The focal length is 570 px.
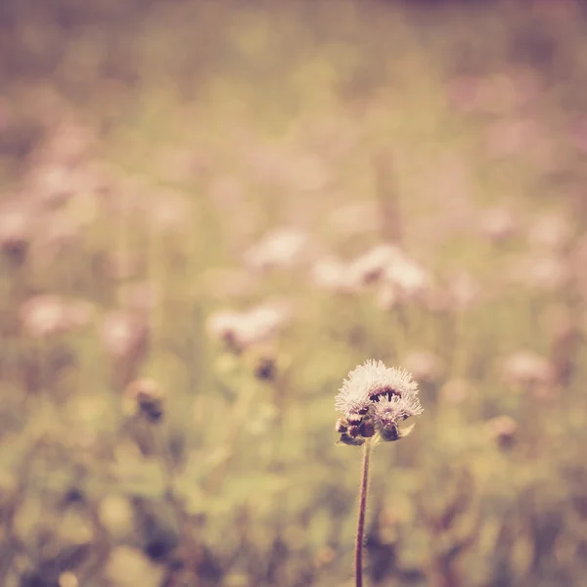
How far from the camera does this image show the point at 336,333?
2.93m

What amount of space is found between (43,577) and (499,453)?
5.30 ft

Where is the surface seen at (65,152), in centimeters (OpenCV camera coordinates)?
(-151, -93, 374)

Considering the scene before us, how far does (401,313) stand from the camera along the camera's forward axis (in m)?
1.95

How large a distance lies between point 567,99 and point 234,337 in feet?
22.3

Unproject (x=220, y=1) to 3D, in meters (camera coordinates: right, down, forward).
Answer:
(-1.29, -5.16, 10.00)

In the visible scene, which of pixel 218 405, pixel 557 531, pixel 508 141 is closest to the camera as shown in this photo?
pixel 557 531

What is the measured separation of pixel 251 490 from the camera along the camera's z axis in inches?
66.4

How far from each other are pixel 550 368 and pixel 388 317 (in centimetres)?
70

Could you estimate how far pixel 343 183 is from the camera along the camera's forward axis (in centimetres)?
527

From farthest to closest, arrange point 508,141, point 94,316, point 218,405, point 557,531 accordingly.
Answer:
point 508,141, point 94,316, point 218,405, point 557,531

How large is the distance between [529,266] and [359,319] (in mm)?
1137

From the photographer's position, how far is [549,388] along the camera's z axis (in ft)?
7.55

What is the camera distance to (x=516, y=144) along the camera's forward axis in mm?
4918

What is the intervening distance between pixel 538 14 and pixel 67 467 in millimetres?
10067

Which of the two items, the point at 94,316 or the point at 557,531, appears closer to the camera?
the point at 557,531

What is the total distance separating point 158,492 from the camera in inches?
66.4

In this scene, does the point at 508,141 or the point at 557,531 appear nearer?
the point at 557,531

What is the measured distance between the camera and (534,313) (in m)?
3.35

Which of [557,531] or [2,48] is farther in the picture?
[2,48]

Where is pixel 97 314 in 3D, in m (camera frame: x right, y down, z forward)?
(-1.07, 0.11, 3.08)

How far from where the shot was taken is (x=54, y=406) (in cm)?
233

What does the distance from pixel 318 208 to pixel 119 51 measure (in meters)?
5.07
